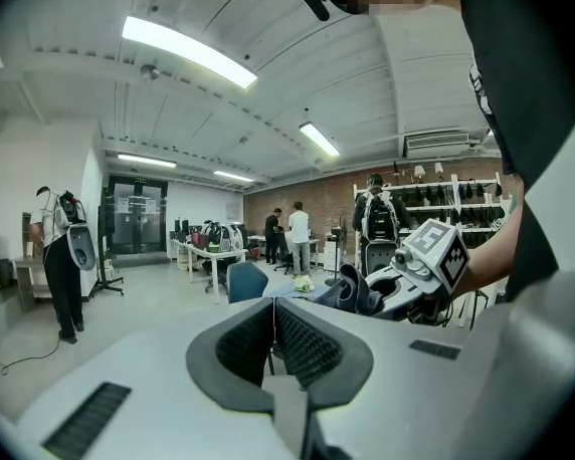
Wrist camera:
<question>Which is at a greater distance from the camera, pixel (390, 154) or pixel (248, 129)?</question>
<answer>Pixel (390, 154).</answer>
<question>How far does pixel (146, 267) lie from the point of view of this shot? Round it. Don't use digits.</question>
<answer>Three hundred sixty-seven centimetres.</answer>
<question>So how far away from us is pixel (234, 171) in this picture? Round it. Don't use digits.</question>
<answer>Four hundred fifteen centimetres.</answer>
<question>the depth at pixel (311, 155)? Round it. Don't use digits.</question>
<answer>Three hundred eighty-two centimetres.</answer>
<question>depth of pixel (164, 221)
Round it. Don't use digits.</question>
<answer>Four hundred eight centimetres.</answer>
